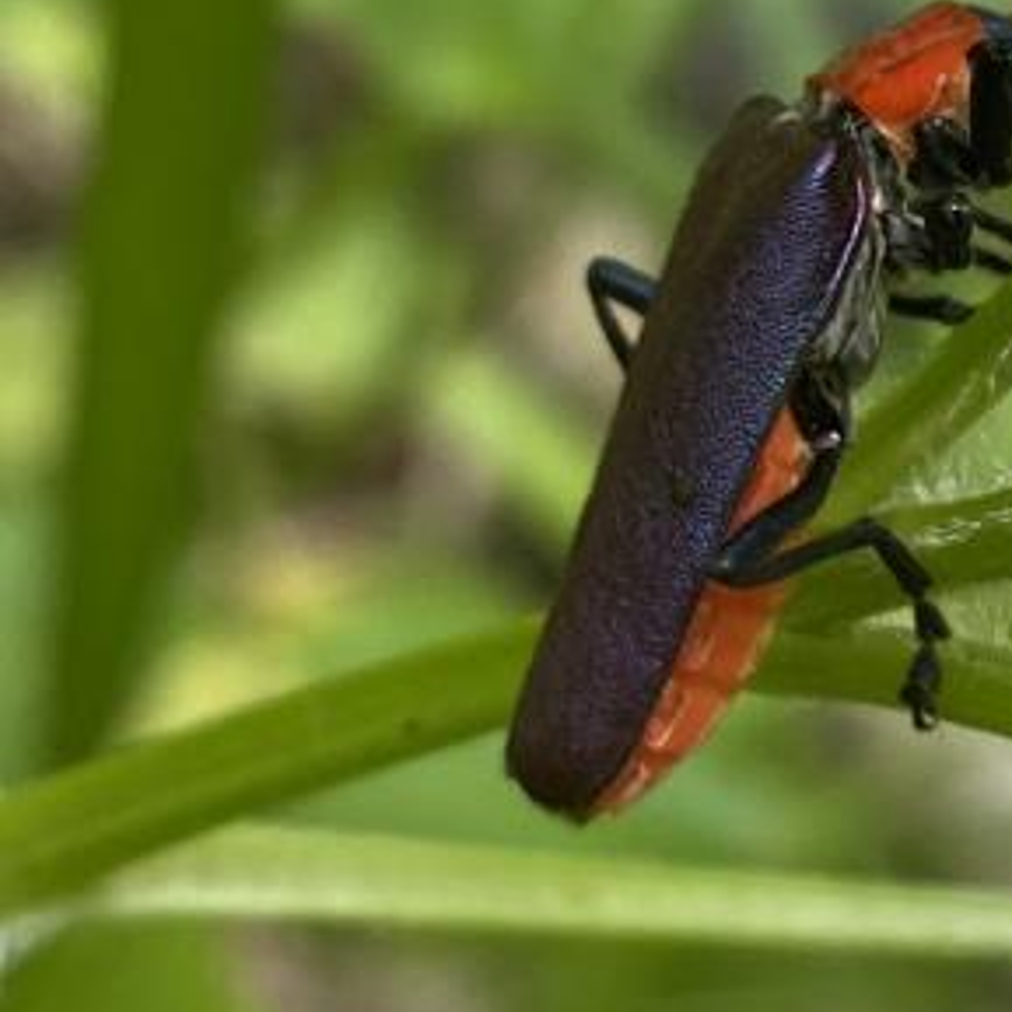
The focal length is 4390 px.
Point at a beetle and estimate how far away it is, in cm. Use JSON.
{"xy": [789, 372], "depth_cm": 8.2}
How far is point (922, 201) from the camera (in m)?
0.088
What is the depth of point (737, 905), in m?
0.081
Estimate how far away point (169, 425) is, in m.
0.108
